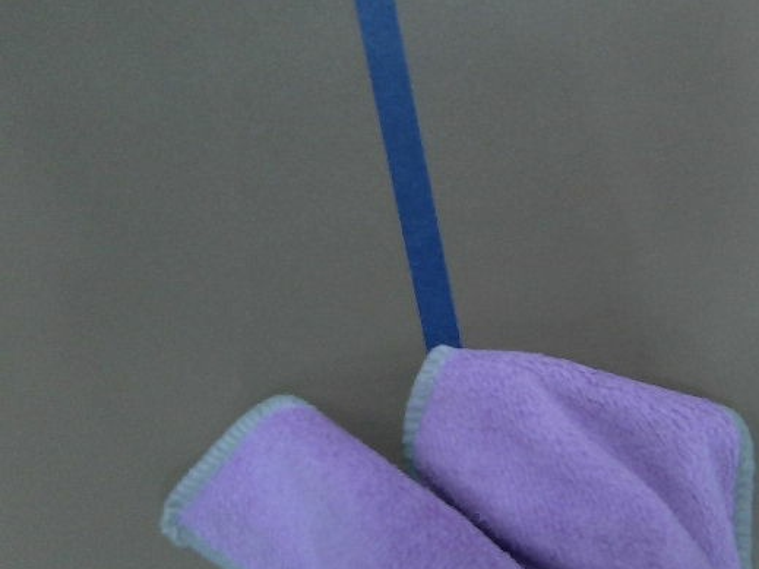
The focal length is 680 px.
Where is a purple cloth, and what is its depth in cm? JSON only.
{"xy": [576, 521], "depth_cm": 16.2}
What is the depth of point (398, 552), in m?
0.156
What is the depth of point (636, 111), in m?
0.182
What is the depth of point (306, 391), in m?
0.195
